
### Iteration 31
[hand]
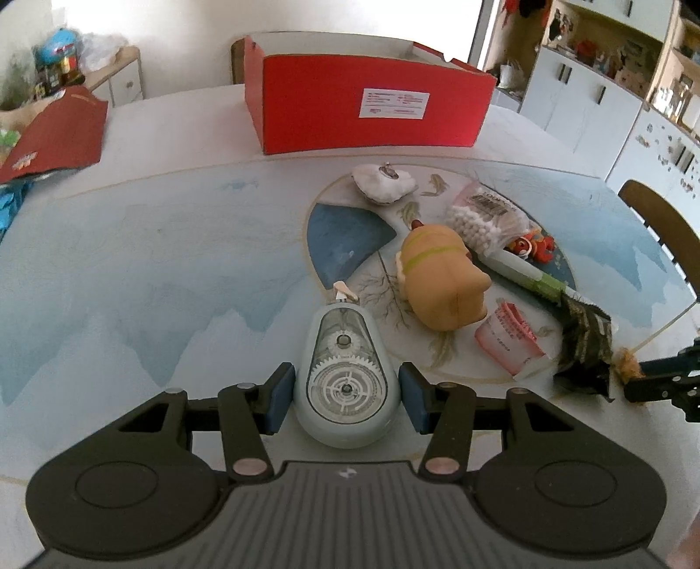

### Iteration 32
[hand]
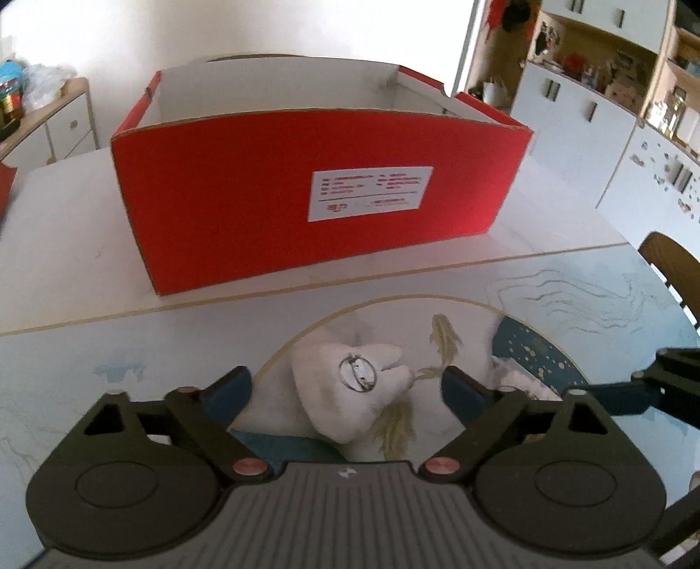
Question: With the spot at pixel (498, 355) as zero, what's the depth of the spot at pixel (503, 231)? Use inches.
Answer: 3.9 inches

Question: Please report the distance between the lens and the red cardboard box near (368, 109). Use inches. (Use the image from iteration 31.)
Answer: 12.0 inches

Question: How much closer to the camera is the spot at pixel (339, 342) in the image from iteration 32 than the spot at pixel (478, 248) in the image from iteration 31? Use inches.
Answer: 1.5 inches

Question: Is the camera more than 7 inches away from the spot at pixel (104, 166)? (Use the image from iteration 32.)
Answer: Yep

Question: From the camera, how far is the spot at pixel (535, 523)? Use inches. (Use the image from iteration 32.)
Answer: 1.4 inches

